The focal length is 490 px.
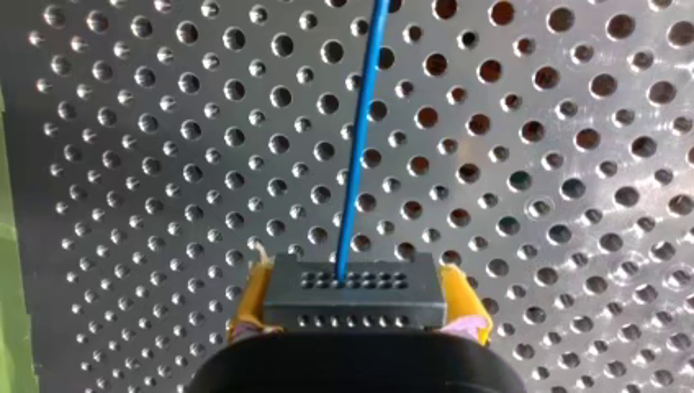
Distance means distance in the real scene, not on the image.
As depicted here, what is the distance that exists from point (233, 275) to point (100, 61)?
0.112m

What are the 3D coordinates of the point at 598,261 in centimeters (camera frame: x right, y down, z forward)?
(10.3, 2.1, 20.5)

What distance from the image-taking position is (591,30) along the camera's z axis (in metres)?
0.173

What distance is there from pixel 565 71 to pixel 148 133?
0.174m

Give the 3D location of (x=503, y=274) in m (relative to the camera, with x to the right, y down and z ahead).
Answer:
(0.068, 0.028, 0.216)

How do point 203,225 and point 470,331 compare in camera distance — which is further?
point 203,225

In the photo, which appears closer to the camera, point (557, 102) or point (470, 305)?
point (470, 305)

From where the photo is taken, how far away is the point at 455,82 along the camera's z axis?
188 mm

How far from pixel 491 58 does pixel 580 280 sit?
0.331 ft

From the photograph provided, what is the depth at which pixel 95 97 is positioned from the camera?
0.219m

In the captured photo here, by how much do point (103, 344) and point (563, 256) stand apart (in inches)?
9.63

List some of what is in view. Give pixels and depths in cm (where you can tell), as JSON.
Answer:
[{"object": "black connector", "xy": [356, 305], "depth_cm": 10.9}, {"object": "blue cable", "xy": [360, 148]}]

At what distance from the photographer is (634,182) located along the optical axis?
190mm

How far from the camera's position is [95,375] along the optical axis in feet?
0.949

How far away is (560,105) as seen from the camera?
0.609ft

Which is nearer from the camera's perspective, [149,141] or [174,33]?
[174,33]

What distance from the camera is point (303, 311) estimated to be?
111 mm

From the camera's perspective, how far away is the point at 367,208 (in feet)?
0.713
